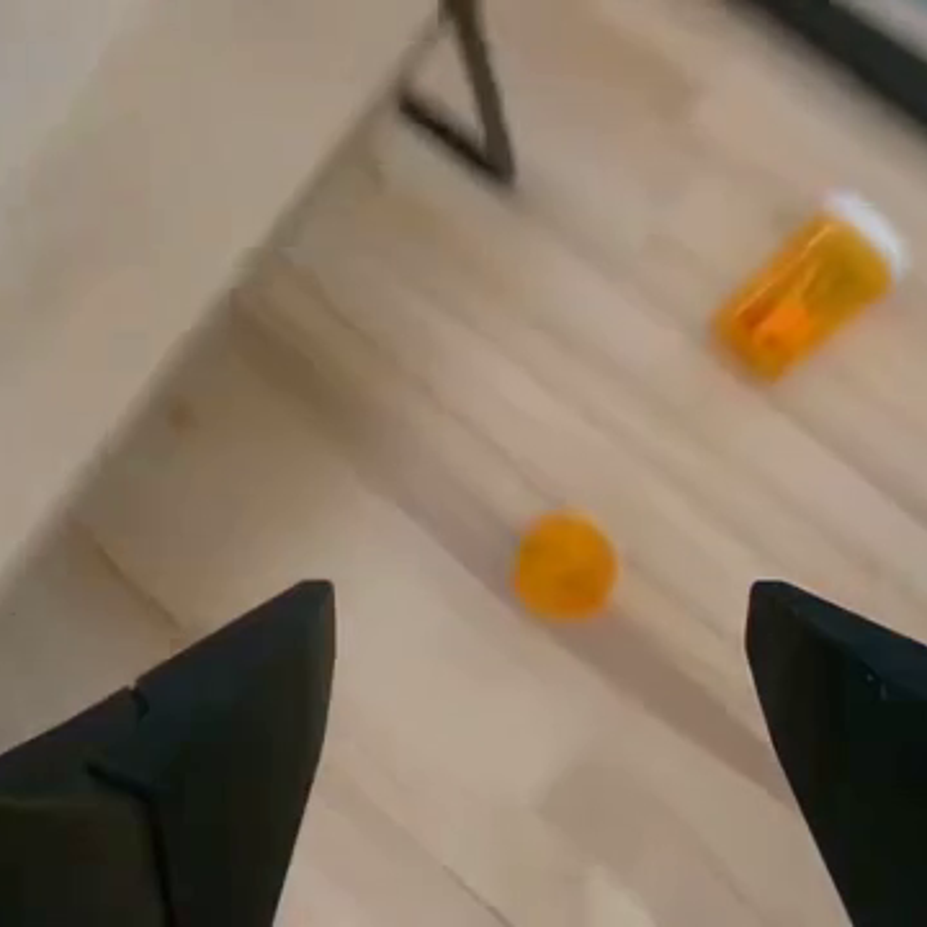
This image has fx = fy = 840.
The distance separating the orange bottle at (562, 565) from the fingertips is 20.6 cm.
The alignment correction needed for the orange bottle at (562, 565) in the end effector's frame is 2.3 cm right and 8.7 cm down.
